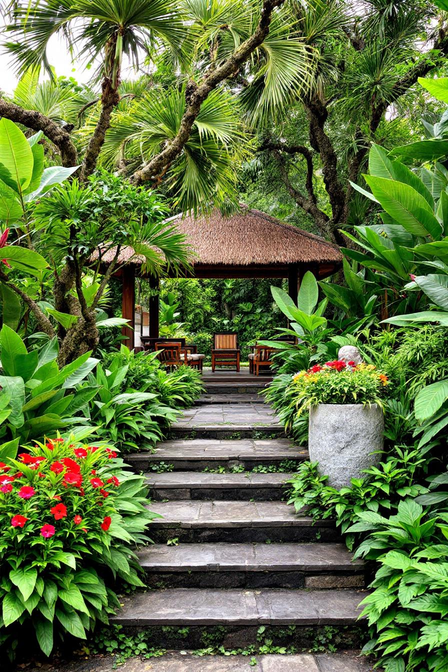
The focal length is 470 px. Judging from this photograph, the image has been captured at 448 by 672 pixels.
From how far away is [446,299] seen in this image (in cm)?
286

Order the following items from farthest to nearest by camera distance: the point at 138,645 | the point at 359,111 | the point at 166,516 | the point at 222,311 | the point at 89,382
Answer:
the point at 222,311
the point at 359,111
the point at 89,382
the point at 166,516
the point at 138,645

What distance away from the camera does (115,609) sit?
2.59 metres

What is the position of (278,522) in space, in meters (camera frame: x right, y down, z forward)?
(0.37, 1.26, 3.15)

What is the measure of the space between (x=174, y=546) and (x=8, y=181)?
104 inches

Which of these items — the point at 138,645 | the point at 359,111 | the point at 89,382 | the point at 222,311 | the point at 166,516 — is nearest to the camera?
the point at 138,645

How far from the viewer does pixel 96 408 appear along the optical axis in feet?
13.2

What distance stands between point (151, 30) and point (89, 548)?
15.4 ft

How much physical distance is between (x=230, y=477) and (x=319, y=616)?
139 cm

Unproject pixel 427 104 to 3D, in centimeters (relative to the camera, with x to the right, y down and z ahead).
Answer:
(373, -424, 855)

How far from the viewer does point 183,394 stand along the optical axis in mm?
6047

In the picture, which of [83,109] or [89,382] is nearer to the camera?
[89,382]

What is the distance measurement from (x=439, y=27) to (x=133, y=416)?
792 cm

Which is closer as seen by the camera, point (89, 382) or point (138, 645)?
point (138, 645)

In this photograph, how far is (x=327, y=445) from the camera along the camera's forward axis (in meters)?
3.27

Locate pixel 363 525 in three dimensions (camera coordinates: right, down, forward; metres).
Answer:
(0.83, 1.13, 2.79)

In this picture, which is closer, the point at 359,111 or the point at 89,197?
the point at 89,197

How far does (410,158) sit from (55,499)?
3634 mm

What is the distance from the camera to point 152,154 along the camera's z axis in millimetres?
5867

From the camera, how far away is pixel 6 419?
299 cm

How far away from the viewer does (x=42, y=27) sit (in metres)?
4.42

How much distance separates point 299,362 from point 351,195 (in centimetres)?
576

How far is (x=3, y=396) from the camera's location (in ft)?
9.51
